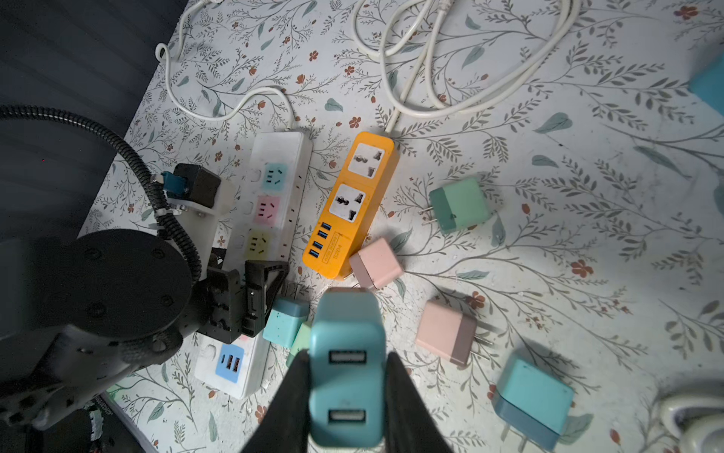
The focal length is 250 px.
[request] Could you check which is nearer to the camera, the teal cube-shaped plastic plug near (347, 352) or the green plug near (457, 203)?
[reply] teal cube-shaped plastic plug
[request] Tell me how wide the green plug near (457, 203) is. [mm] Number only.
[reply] 48
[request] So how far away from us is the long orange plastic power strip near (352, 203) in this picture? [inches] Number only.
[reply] 11
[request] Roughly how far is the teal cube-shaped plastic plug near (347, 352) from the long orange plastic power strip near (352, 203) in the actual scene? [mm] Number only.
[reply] 206
